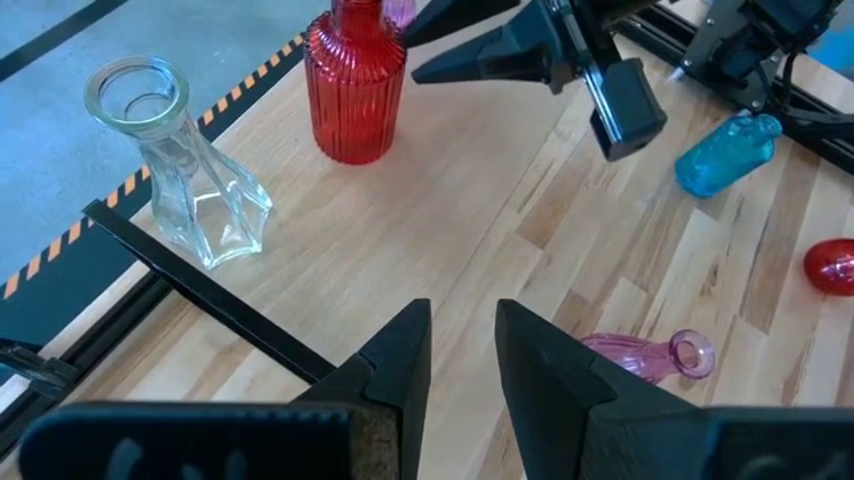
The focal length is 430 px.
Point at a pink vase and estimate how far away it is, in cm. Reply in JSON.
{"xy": [654, 360], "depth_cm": 32.8}
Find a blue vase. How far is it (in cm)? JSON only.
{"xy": [737, 148], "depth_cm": 47.8}
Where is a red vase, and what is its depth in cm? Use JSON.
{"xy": [354, 46], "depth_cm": 23.4}
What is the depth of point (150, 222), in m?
0.26
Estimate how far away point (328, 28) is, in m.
0.23
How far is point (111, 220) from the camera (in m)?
0.24
